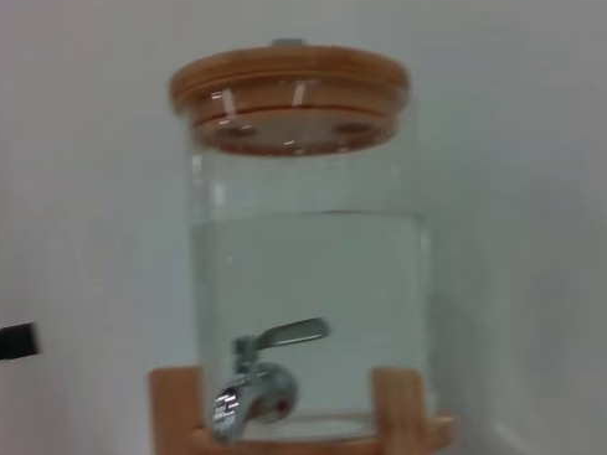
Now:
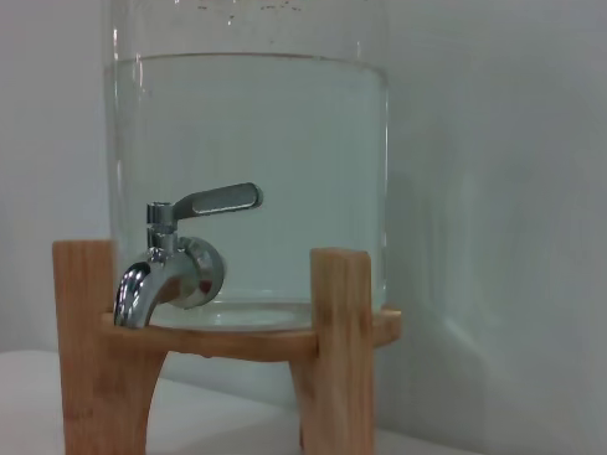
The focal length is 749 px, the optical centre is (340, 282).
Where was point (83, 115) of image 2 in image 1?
[159, 252]
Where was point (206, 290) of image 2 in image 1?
[283, 407]
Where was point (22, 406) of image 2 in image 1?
out of view
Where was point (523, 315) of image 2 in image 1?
[564, 415]
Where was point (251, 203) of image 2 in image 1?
[320, 334]
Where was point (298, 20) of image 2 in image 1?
[349, 180]
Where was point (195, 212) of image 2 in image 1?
[273, 343]
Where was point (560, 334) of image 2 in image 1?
[599, 431]
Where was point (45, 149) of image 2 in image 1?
[125, 283]
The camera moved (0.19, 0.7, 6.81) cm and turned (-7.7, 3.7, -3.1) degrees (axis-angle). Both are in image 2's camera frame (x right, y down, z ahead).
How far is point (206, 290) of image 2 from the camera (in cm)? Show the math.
Match in image 1: (283, 407)
Lens distortion: small
With the camera's turn undone = (283, 407) rotated by (7.7, -3.7, 3.1) degrees = (231, 301)
Shift in x = 231 - 206 = 25 px
Pixels from centre = 231 - 340 = -109 px
Depth = (focal length · move right - pixels from centre · move ahead) / shift = (749 · 0.19 - (-109) · 6.81) / 25 = (142.31 - (-742.29)) / 25 = 884.6 / 25 = 35.4 cm
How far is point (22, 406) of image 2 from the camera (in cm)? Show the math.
Match in image 1: out of view, so can't triangulate
Estimated depth ≈ 62.5 cm
